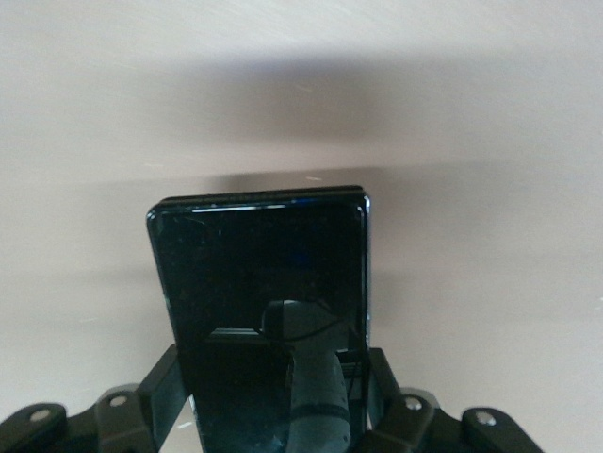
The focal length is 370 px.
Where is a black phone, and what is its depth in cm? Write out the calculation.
Pixel: (262, 269)
Opposite edges: (171, 319), (367, 319)
Span in the image = 367 - 171 = 196 px
True span ≈ 6.9 cm
Distance = focal length · true span / span in the image = 370 · 6.9 / 196 = 13.0 cm
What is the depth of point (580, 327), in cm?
19.2
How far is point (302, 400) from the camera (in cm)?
13.2
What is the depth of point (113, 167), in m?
0.17
